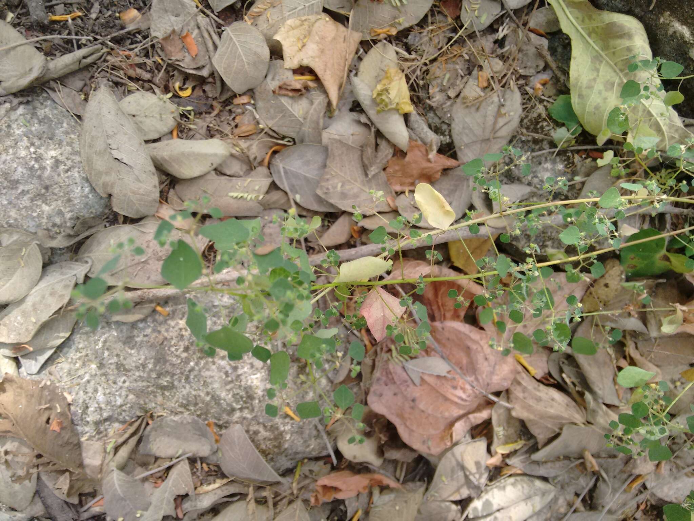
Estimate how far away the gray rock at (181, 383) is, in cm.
62.3
